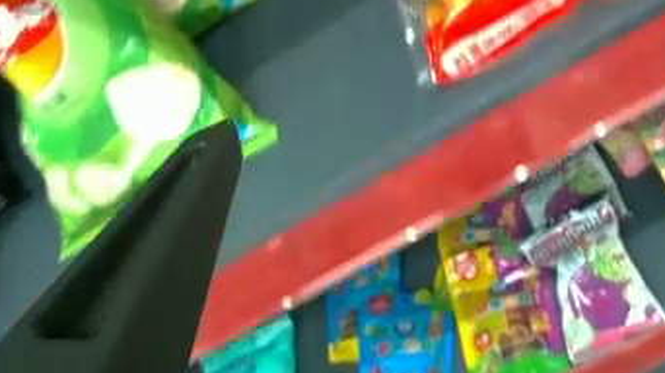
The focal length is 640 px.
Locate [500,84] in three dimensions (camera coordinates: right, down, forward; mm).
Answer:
(87, -53, 324)

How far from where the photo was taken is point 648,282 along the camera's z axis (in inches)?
24.50

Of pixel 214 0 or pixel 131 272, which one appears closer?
pixel 131 272

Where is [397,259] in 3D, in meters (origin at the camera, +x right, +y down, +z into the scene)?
(0.084, 0.092, 0.812)

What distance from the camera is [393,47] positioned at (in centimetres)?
38.5

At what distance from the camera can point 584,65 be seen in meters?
0.302

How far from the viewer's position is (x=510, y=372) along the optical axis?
64.5 cm

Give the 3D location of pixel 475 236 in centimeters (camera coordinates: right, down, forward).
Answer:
(17.0, 5.9, 74.7)

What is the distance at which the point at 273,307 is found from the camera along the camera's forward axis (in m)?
0.384

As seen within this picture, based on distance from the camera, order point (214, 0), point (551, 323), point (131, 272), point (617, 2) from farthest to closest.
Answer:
1. point (551, 323)
2. point (214, 0)
3. point (617, 2)
4. point (131, 272)

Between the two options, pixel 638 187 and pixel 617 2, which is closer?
pixel 617 2

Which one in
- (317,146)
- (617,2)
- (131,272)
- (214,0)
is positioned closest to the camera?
(131,272)

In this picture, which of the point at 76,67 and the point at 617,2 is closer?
the point at 617,2

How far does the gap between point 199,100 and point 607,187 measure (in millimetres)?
478

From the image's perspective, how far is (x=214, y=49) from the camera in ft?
1.633

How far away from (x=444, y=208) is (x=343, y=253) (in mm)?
63

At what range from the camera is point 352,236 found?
14.04 inches

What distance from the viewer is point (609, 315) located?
0.616 meters

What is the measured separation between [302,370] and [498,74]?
59.4 centimetres

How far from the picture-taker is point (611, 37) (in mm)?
299

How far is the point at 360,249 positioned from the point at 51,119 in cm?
19.3

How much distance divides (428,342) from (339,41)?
1.368 feet

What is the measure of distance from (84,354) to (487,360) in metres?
0.635
